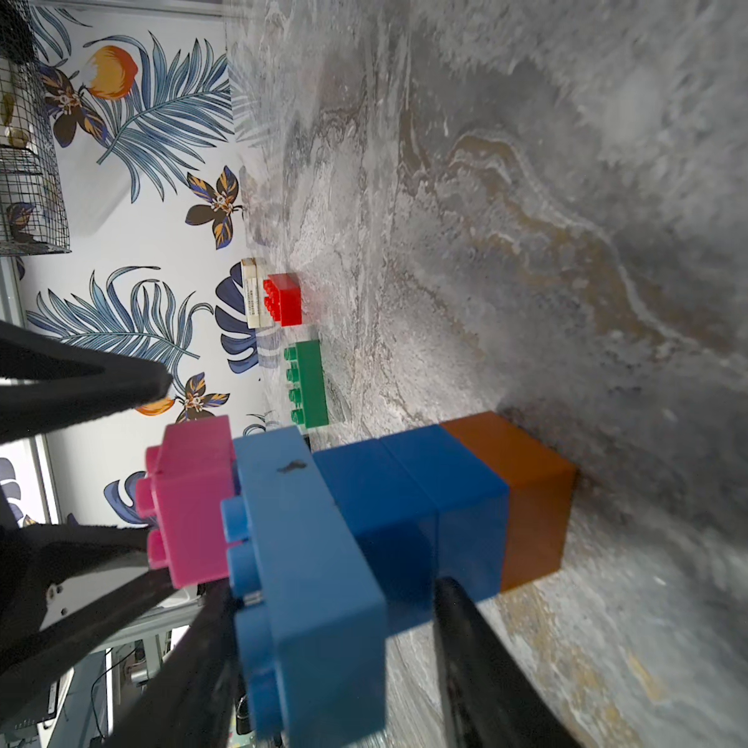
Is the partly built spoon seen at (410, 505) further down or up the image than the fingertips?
Up.
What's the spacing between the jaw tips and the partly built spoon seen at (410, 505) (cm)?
Roughly 2.7 centimeters.
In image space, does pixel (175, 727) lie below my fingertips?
Yes.
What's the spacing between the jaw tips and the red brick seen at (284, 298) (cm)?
Roughly 29.0 centimeters.
